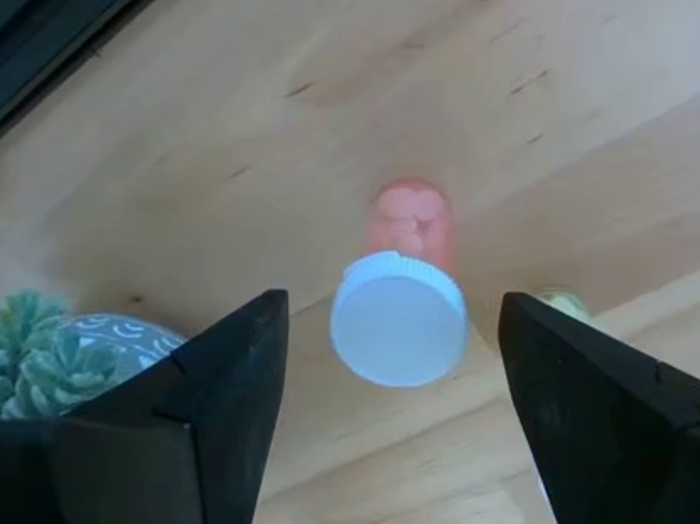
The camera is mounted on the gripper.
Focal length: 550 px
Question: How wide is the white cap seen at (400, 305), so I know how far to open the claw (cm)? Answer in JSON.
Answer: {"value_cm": 2.5}

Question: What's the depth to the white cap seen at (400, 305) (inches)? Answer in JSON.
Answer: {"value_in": 3.9}

